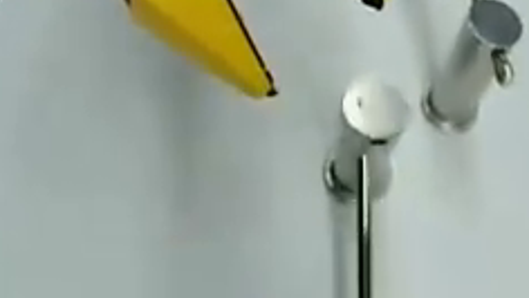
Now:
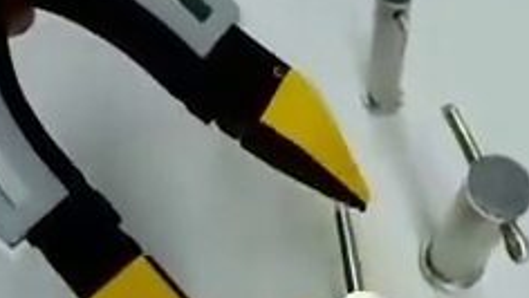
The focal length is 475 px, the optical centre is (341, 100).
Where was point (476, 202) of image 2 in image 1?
[475, 28]
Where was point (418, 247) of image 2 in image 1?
[421, 91]
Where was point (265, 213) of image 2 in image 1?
[295, 46]
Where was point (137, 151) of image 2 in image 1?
out of view
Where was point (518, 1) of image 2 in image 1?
out of view
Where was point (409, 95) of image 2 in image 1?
out of view
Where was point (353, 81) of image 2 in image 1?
out of view
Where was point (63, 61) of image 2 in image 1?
out of view
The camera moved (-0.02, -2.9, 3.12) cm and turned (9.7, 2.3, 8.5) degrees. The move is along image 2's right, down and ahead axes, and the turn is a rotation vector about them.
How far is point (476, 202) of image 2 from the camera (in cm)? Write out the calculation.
Match in image 1: (475, 28)
Lens distortion: too large to triangulate
Depth ~ 11.4 cm
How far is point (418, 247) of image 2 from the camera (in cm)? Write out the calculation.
Match in image 1: (421, 91)
Lens distortion: too large to triangulate
Depth ~ 17.3 cm
